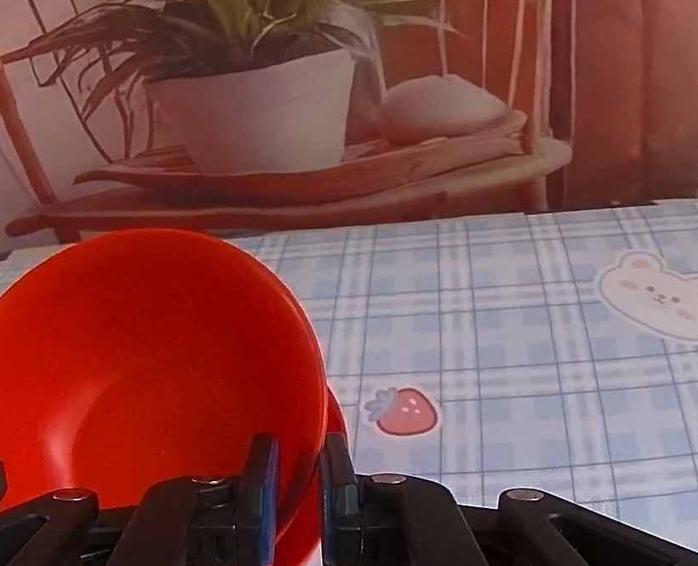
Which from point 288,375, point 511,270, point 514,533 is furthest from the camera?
point 511,270

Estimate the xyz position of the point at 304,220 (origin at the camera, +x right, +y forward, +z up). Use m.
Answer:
(-0.034, 0.476, 0.047)

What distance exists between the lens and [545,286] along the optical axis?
0.992 ft

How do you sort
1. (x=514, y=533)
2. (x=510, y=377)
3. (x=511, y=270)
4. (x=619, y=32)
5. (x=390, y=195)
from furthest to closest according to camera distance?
(x=390, y=195) → (x=619, y=32) → (x=511, y=270) → (x=510, y=377) → (x=514, y=533)

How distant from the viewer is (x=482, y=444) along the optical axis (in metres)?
0.25

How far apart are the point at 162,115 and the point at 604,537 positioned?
421mm

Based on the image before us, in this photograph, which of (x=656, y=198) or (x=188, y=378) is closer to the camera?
(x=188, y=378)

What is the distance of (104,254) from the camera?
17.2 centimetres

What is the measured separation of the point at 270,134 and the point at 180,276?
27.9cm

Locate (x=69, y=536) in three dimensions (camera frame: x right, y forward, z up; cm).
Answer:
(-3.7, 7.4, -3.4)

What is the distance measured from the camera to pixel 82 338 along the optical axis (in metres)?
0.18

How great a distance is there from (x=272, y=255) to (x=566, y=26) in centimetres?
24.7

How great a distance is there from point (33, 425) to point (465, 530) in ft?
0.47

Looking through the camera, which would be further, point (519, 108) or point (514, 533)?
point (519, 108)

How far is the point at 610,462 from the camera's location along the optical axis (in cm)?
22.7

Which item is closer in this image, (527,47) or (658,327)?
(658,327)

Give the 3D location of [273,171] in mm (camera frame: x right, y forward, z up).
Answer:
(-55, 452, 81)

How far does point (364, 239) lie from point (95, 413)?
0.677 ft

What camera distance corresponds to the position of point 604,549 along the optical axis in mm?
75

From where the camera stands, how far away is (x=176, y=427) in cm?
18.1

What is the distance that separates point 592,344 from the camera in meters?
0.27

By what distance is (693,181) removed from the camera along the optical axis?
1.482 ft

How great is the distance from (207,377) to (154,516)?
9.9 cm
